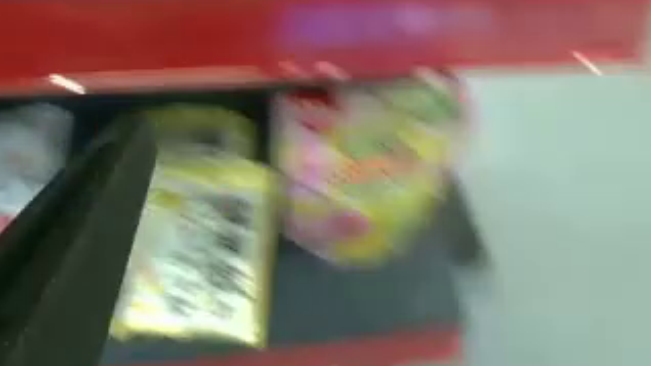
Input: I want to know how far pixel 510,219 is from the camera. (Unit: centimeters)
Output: 136.1 cm.
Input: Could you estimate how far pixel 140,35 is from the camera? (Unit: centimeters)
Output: 29.4 cm.
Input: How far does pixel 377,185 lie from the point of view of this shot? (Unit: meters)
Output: 0.613 m.
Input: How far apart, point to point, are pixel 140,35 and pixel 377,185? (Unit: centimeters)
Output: 35.1 cm.
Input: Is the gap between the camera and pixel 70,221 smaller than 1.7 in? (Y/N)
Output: N.
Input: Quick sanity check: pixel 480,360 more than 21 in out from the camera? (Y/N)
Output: Y.
